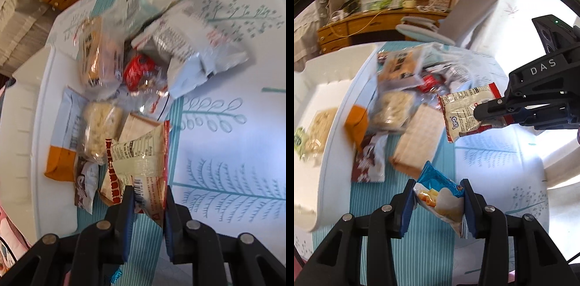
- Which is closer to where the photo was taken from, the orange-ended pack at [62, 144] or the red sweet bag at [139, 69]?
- the red sweet bag
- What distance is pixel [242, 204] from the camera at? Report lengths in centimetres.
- 15.2 centimeters
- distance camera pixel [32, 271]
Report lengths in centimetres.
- 4.8 centimeters
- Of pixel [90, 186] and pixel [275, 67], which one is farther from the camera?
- pixel [90, 186]
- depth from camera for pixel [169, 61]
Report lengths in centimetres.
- 17.4 centimeters
